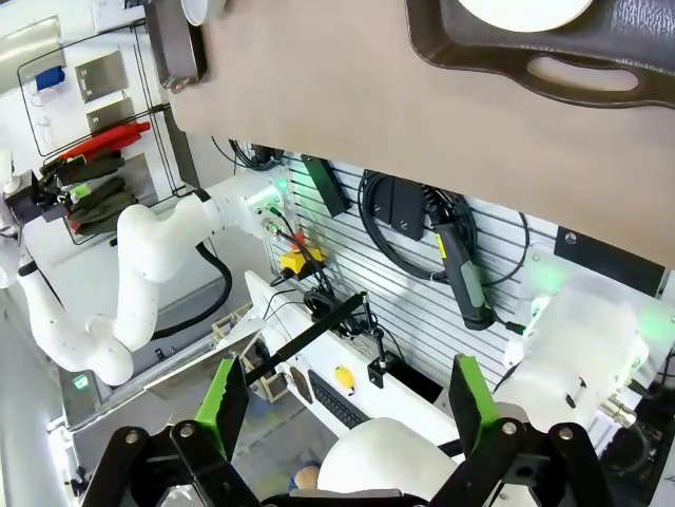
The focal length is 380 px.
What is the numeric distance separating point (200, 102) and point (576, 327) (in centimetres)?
78.9

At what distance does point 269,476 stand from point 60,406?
9.628 ft

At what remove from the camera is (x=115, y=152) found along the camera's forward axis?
379.1cm

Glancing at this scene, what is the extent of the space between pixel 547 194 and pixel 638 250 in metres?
0.09

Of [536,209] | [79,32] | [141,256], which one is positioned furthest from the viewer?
[79,32]

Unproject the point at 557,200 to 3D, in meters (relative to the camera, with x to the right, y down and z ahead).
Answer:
(0.178, -0.051, 0.281)

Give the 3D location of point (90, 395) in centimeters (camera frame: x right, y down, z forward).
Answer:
(-319.7, 168.8, 390.4)

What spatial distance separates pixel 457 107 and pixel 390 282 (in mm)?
490

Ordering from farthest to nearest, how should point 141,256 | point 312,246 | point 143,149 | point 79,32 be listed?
point 143,149, point 79,32, point 312,246, point 141,256

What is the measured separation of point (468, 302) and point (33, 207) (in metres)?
0.78

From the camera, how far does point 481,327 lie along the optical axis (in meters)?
0.57

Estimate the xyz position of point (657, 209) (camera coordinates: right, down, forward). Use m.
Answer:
(0.232, -0.038, 0.212)

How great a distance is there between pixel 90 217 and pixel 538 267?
4.46 meters

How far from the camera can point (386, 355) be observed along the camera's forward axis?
0.86 m

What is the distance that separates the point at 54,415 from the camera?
10.720ft

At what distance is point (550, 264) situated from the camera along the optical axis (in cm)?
45.9

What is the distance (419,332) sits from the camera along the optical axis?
764mm

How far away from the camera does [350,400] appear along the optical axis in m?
1.02

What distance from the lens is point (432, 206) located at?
21.42 inches

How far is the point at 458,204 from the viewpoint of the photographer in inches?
20.97

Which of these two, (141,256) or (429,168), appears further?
(141,256)

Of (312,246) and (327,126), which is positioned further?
(312,246)

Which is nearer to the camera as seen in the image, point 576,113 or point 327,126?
point 576,113
